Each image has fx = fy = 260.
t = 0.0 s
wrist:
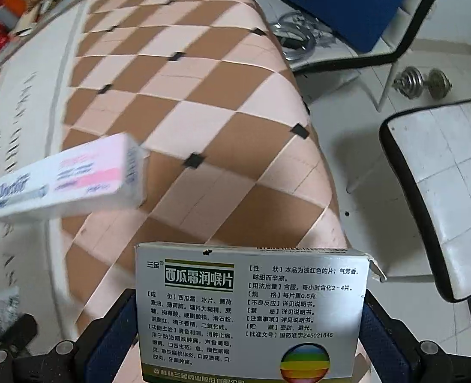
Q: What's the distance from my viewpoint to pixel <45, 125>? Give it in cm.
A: approximately 25.6 centimeters
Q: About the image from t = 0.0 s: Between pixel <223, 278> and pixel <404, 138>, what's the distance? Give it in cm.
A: approximately 56.6 centimeters
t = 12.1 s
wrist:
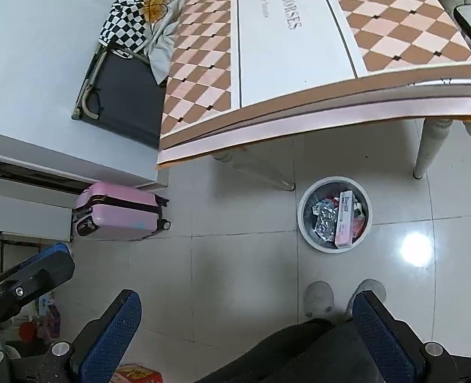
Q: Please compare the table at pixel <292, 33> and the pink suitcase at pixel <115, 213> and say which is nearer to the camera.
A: the table
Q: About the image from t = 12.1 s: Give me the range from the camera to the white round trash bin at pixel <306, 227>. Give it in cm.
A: approximately 90.0 centimeters
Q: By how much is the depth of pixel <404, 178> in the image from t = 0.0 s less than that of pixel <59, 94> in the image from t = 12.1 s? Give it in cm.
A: 48.6 centimeters
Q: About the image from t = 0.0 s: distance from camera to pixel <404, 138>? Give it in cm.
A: approximately 49.3 centimeters
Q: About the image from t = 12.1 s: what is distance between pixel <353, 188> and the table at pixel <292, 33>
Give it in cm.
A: approximately 55.0 centimeters
